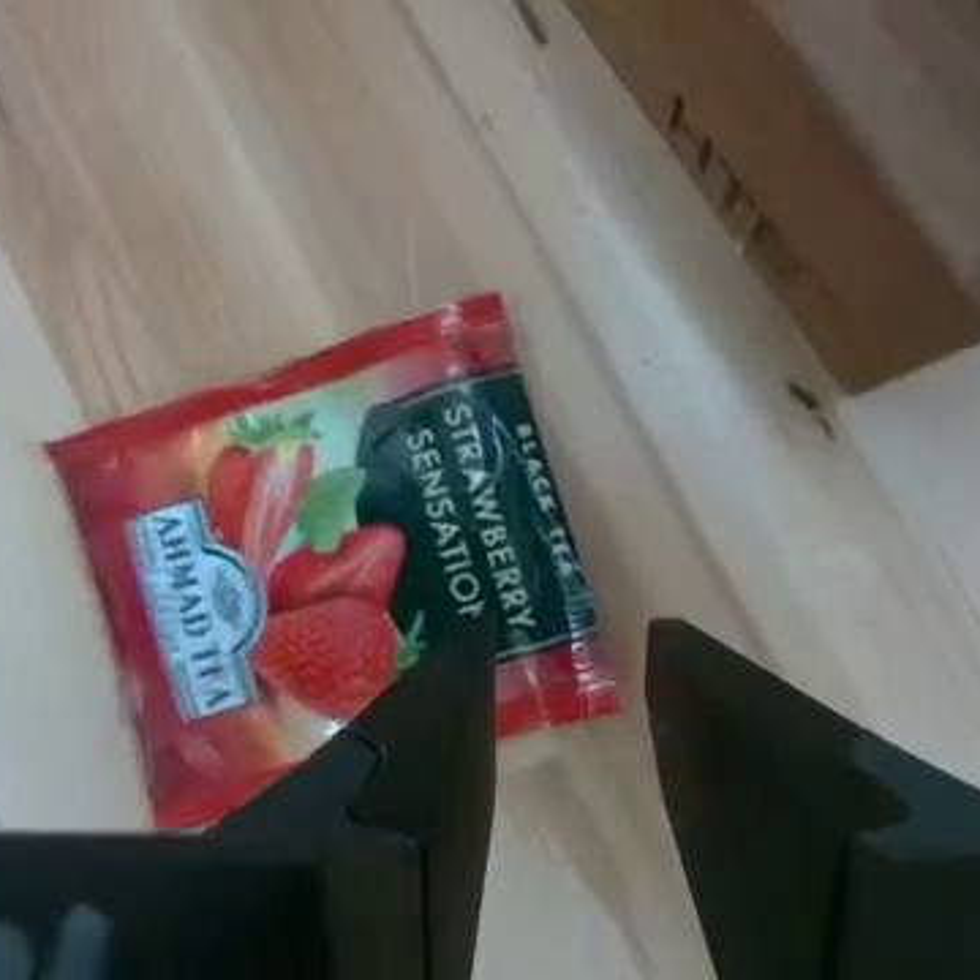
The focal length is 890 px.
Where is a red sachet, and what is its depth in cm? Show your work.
Position in the image: (317, 507)
Edge pixels: (110, 630), (559, 500)
Apparent span = sqrt((559 - 110)^2 + (630 - 500)^2) = 467 px
Physical span ≈ 7.4 cm
Distance from the camera = focal length * physical span / apparent span = 890 * 7.4 / 467 = 14.1 cm
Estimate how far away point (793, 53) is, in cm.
9.1
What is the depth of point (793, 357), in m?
0.134
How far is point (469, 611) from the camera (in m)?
0.132
